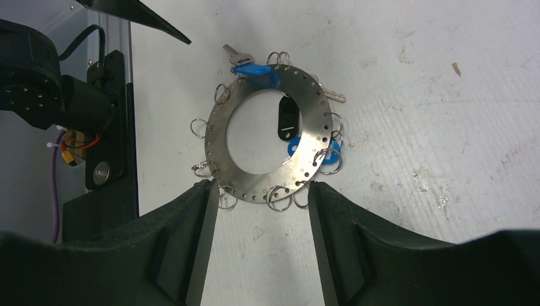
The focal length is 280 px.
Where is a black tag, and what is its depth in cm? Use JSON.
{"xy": [288, 118], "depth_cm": 26.6}
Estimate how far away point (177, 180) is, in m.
0.309
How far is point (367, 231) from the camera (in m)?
0.077
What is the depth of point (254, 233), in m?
0.255
